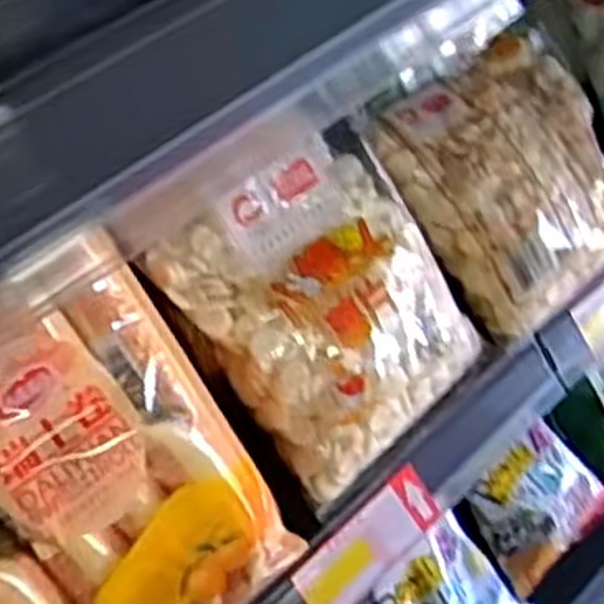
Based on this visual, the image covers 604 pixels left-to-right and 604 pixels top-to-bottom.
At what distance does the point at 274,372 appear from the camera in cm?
52.4

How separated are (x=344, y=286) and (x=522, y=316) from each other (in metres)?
0.128

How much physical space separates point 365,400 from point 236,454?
0.080 m

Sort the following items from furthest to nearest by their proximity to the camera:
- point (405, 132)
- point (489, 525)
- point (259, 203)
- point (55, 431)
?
point (489, 525), point (405, 132), point (259, 203), point (55, 431)

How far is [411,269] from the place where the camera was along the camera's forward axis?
0.552 metres

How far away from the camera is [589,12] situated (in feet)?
2.097

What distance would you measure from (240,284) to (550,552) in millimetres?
693

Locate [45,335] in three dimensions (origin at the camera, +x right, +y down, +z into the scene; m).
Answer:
(-0.108, 0.014, 0.439)

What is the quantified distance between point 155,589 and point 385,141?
0.910 ft

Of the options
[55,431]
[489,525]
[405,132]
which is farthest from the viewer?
[489,525]

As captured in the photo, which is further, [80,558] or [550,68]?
[550,68]

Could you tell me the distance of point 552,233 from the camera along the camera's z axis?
0.592 m

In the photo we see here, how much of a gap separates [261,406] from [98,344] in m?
0.119

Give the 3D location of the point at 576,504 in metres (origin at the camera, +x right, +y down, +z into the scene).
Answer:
(0.304, 0.224, 1.086)

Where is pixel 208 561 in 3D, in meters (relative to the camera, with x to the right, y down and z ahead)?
(-0.043, 0.122, 0.481)

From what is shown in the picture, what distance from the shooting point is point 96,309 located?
45.4cm

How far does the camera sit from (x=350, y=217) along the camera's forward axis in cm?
54.3

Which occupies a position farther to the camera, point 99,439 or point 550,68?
point 550,68

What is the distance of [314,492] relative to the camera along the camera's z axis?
0.544 metres

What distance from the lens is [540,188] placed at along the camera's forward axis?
59.0 cm

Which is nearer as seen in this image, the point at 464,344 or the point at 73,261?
the point at 73,261

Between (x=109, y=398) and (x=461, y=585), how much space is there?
0.674 m

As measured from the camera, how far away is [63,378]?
1.453 feet
